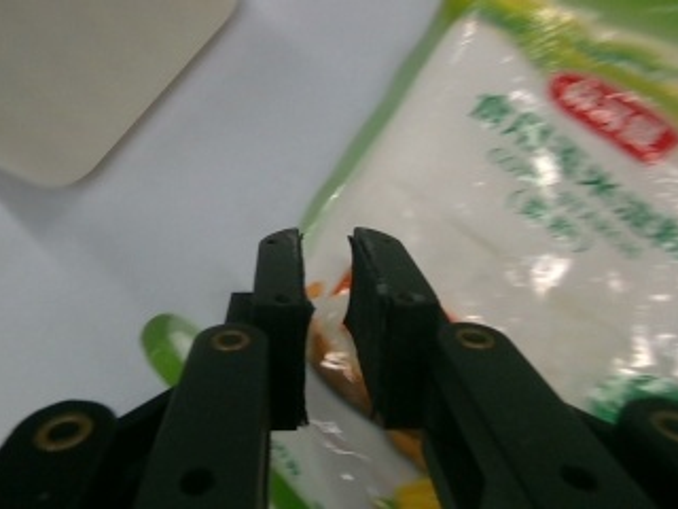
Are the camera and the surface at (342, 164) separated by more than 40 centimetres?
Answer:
No
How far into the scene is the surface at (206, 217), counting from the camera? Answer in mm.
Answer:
180
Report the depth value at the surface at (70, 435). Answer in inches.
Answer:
2.2
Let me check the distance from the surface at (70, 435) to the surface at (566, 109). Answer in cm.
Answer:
17.4
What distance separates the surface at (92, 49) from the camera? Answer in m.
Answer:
0.155
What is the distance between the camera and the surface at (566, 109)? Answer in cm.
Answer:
16.6
